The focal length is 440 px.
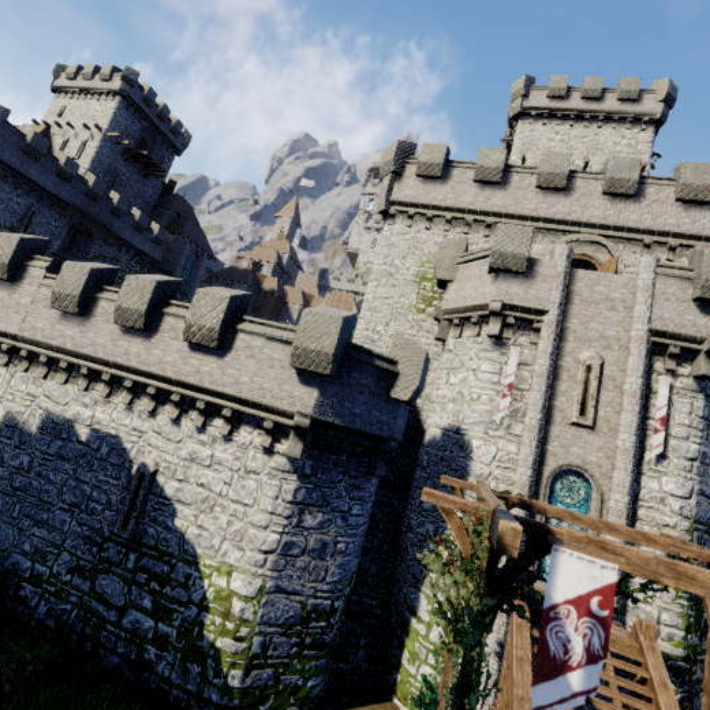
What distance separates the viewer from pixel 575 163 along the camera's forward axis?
1272 inches

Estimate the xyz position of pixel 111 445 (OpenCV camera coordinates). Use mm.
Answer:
(-8304, 3053, 15227)

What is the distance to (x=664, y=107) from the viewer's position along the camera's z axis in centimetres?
3112

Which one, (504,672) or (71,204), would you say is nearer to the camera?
(504,672)

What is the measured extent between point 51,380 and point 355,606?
46.0 ft

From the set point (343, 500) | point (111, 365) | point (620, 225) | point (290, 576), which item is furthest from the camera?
point (620, 225)

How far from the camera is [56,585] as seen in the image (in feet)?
47.7

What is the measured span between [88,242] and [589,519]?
4543 cm

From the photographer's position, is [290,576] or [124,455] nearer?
[290,576]

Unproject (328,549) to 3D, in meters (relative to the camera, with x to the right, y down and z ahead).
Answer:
(-0.82, 6.05, 14.19)

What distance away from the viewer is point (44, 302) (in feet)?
55.0

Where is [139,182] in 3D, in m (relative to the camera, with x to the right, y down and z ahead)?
(-25.62, -20.71, 50.90)

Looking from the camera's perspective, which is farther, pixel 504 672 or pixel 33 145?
pixel 33 145

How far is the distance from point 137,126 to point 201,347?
4719 cm

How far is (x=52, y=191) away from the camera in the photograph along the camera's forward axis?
35.8m

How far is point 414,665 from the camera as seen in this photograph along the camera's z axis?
15.6 meters

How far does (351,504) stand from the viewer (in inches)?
575

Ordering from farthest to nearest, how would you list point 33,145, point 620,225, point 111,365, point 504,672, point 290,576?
point 33,145 → point 620,225 → point 111,365 → point 290,576 → point 504,672

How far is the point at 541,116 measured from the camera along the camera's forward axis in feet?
111

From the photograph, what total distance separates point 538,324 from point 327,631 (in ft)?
41.4

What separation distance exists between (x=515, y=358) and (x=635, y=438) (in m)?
4.55

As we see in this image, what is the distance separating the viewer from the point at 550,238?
67.9ft

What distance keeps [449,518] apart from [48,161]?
42.7 m
